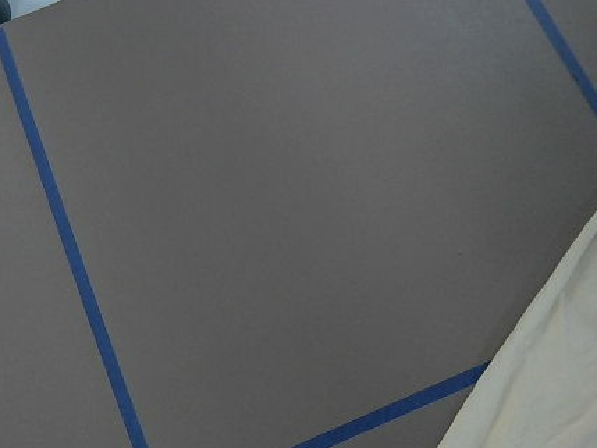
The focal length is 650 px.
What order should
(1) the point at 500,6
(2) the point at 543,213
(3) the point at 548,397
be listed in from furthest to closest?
(1) the point at 500,6 → (2) the point at 543,213 → (3) the point at 548,397

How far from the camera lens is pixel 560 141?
49.4 centimetres

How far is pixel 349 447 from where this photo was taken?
438mm

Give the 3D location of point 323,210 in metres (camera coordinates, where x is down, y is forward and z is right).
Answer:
(-0.010, 0.479, 0.018)

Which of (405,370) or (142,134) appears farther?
(142,134)

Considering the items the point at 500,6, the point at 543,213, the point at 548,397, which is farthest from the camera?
the point at 500,6

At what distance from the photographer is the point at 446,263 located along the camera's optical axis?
0.470m

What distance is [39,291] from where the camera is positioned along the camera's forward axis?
0.462 meters

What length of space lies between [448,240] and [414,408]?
0.396ft

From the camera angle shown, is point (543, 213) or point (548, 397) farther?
point (543, 213)

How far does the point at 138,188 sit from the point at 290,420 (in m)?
0.202

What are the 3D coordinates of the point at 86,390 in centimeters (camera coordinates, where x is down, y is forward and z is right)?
(11.7, 44.5, -14.9)

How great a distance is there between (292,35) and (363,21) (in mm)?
57

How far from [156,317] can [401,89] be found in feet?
0.827

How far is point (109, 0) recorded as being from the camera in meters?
0.524

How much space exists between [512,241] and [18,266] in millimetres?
360

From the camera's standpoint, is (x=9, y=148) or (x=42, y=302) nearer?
(x=42, y=302)

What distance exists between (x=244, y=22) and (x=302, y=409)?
302mm

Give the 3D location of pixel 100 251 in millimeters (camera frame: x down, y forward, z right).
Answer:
(20, 470, -146)

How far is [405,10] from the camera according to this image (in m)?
0.521

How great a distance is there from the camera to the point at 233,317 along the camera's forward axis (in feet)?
1.505

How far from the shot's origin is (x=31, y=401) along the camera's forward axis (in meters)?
0.442

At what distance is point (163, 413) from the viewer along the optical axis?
0.441 metres
